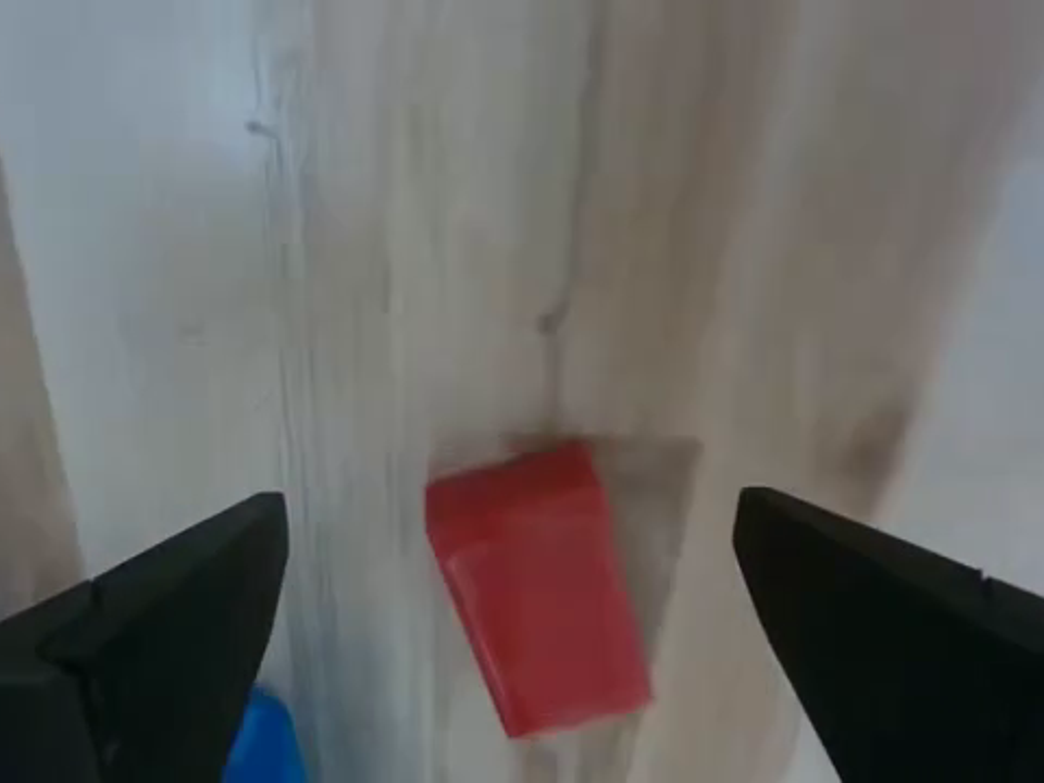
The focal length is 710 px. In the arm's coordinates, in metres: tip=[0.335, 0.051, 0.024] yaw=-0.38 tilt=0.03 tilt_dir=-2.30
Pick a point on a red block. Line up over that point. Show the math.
Red block: at (538, 586)
Where the gripper would land: (509, 429)
Error right in the picture: about 0.005 m
Error up in the picture: about -0.025 m
Picture right, in the arm's axes = (cos(yaw), sin(yaw)) = (cos(-0.38), sin(-0.38)) = (0.929, -0.371)
Picture up, in the arm's axes = (-sin(yaw), cos(yaw)) = (0.371, 0.929)
Move = error right * picture right + error up * picture up = 0.005 * (0.929, -0.371) + (-0.025) * (0.371, 0.929) = (-0.005, -0.025) m
Goal = tip + move = (0.335, 0.051) + (-0.005, -0.025) = (0.330, 0.026) m
Length of the move = sqrt((-0.005)^2 + (-0.025)^2) = 0.025 m
Lined up before moving (within 0.02 m)? 0.025 >= 0.02, so no
